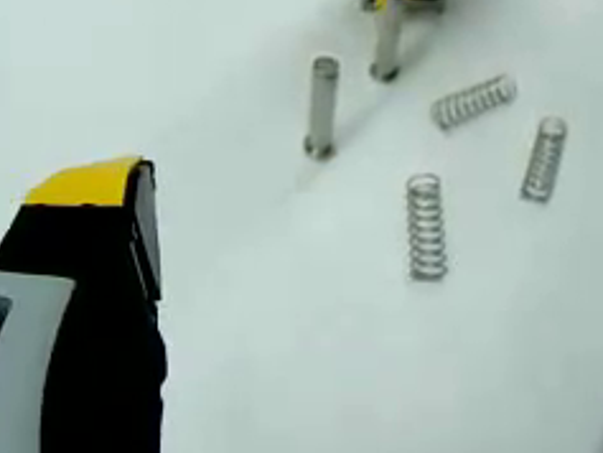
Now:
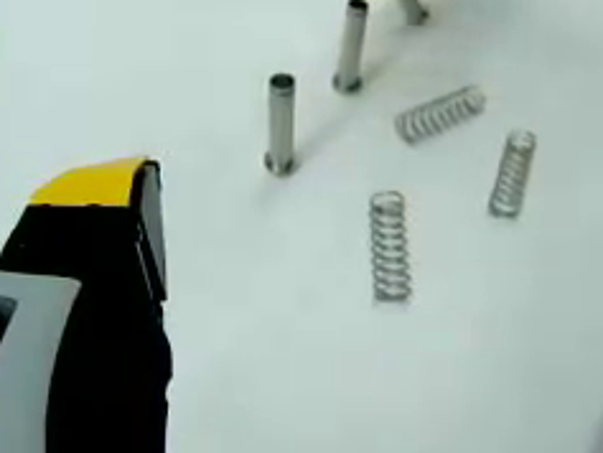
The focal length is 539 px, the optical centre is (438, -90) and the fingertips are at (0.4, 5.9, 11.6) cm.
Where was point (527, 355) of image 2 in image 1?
[557, 335]
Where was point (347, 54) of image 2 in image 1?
[384, 43]
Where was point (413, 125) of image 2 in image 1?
[448, 113]
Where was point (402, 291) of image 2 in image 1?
[438, 271]
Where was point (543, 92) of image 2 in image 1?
[572, 82]
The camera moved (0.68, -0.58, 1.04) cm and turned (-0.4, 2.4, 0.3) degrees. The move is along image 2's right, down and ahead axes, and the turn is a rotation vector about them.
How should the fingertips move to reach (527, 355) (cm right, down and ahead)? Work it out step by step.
Match in image 1: (557, 335)
Lens distortion: too large to triangulate
Depth by eye ~ 16.5 cm
Right of the camera ~ 3.7 cm
Down from the camera ~ 18.5 cm
Offset = (right, down, depth) - fingertips = (3.7, 18.5, 16.5) - (0.4, 5.9, 11.6) = (3.3, 12.6, 4.9) cm
Between the fingers? no
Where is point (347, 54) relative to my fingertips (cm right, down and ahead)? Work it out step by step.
Match in image 1: (384, 43)
Lens distortion: too large to triangulate
Depth by eye ~ 28.4 cm
Right of the camera ~ -5.0 cm
Down from the camera ~ 7.9 cm
Offset = (right, down, depth) - fingertips = (-5.0, 7.9, 28.4) - (0.4, 5.9, 11.6) = (-5.4, 2.0, 16.8) cm
Between the fingers? no
